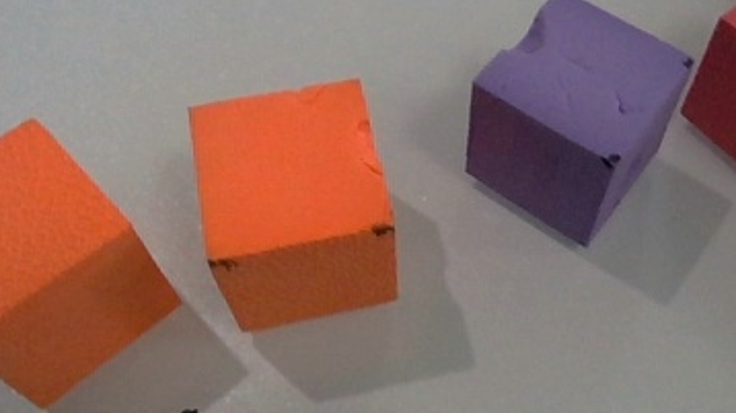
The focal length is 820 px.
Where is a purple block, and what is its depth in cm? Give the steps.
Location: (574, 107)
Opposite edges: (512, 199), (624, 20)
Span in pixels = √((624 − 512)² + (199 − 20)²) = 211 px
Actual span ≈ 7.9 cm
Depth = focal length × actual span / span in pixels = 820 × 7.9 / 211 = 30.7 cm
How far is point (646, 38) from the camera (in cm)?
30.0
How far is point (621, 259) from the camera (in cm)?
32.5
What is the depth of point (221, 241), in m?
0.251
